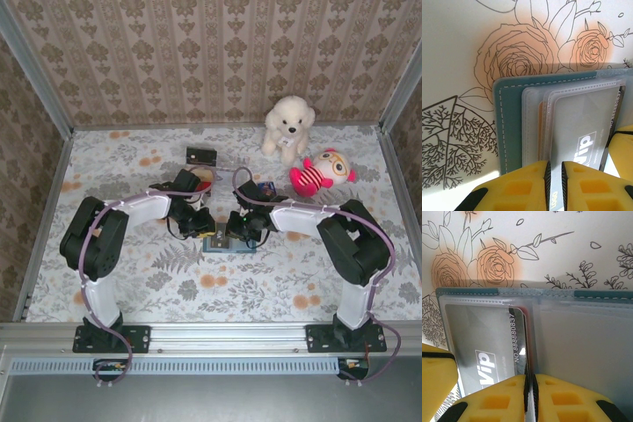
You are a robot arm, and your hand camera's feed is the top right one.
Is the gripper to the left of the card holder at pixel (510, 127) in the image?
No.
